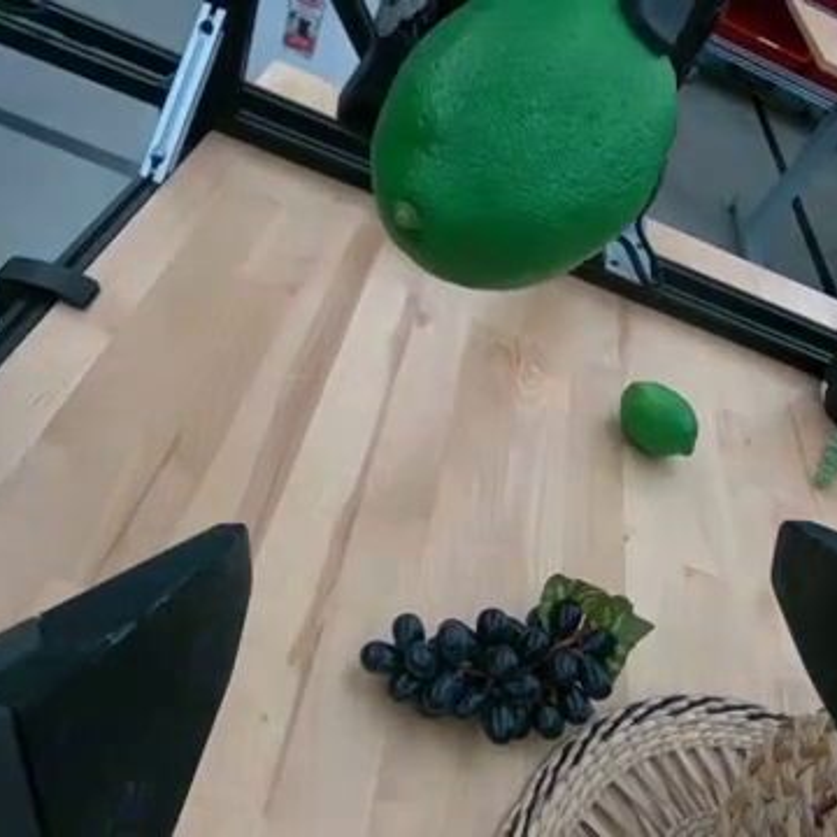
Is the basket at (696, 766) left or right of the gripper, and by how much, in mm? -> 136mm to the right
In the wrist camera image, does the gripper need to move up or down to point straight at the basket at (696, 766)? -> Down
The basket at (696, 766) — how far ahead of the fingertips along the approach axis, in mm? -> 233mm
